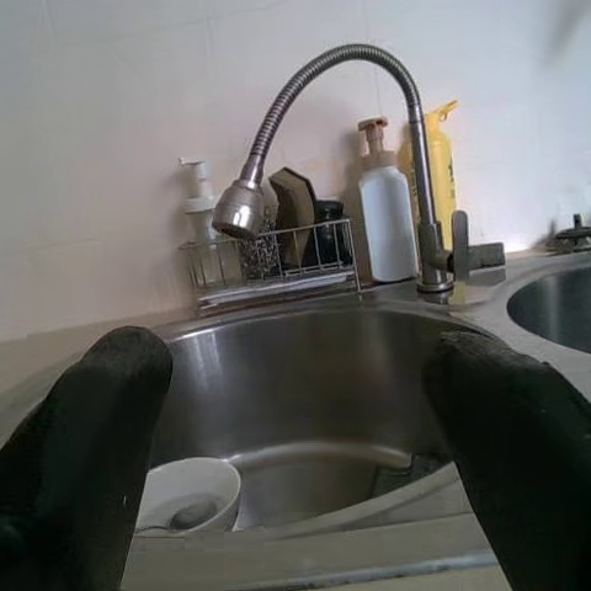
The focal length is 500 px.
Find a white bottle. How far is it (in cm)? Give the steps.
Position in the image: (382, 184)
Opposite edges: (374, 119), (396, 280)
Size in pixels = √((396 - 374)² + (280 - 119)²) = 162 px
True size ≈ 18.4 cm
Distance from the camera = focal length × true size / size in pixels = 500 × 18.4 / 162 = 56.8 cm
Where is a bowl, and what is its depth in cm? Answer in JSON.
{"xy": [191, 495], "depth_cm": 47.4}
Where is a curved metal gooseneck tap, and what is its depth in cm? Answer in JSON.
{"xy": [240, 208], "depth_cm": 38.9}
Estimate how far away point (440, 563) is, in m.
0.161
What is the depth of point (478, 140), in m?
0.610
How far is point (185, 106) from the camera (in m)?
0.609
